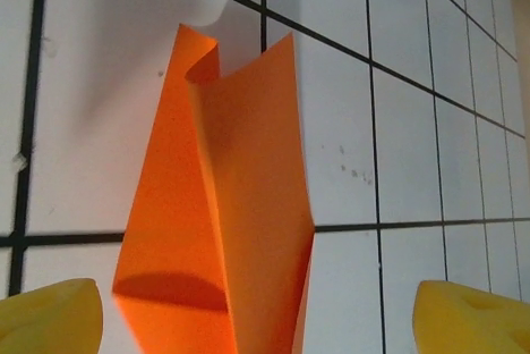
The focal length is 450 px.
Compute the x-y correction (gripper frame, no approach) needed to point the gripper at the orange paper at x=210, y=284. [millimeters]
16 mm left and 48 mm down.

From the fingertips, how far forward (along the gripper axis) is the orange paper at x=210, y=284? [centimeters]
5.4 cm.

